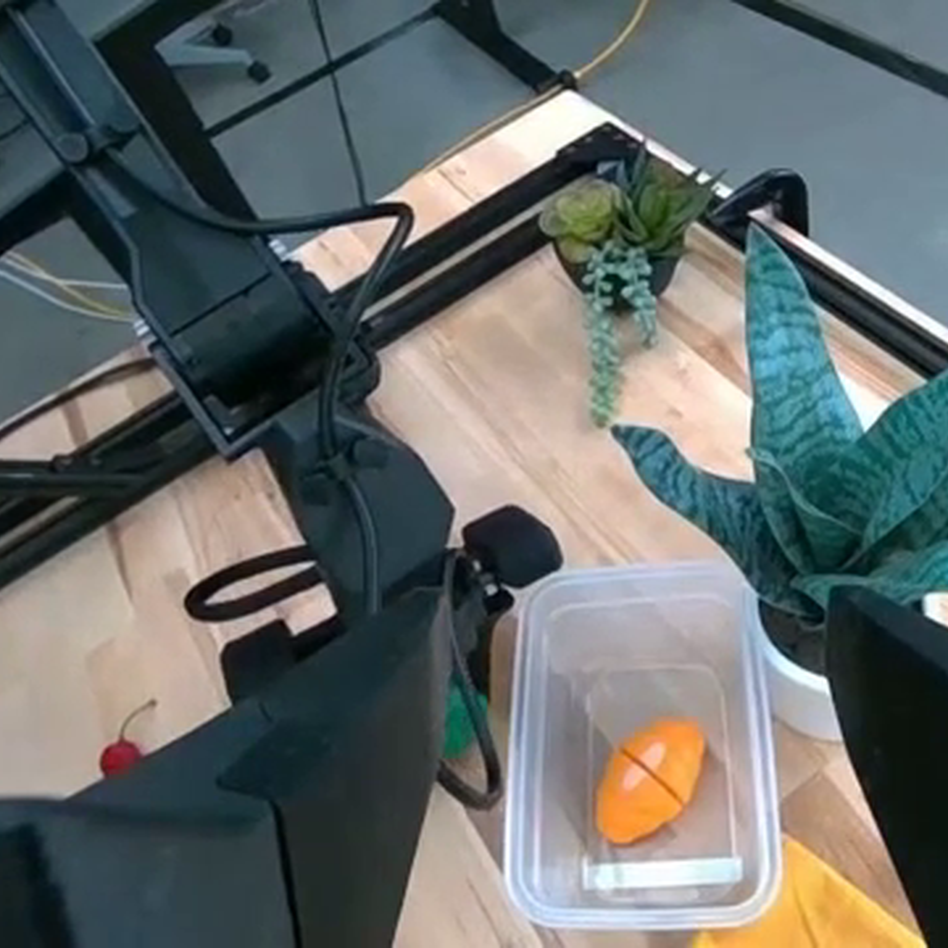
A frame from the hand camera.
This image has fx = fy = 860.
Operator: How far are the tips of the gripper jaws from the white plant pot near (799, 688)? Roughly is fine.
Robot: 34 centimetres.
